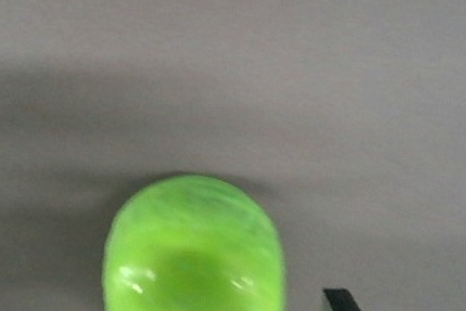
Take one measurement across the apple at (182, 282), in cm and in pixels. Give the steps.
Physical size ≈ 6.6 cm
Opposite edges: (101, 282), (285, 282)
Apparent size = 285 - 101 = 184 px
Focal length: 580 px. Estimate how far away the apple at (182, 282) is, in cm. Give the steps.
Depth = focal length * physical size / apparent size = 580 * 6.6 / 184 = 20.8 cm
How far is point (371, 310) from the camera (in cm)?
26.4
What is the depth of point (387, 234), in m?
0.257
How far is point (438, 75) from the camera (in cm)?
24.2
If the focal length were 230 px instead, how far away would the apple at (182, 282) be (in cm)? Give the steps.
Depth = focal length * physical size / apparent size = 230 * 6.6 / 184 = 8.2 cm
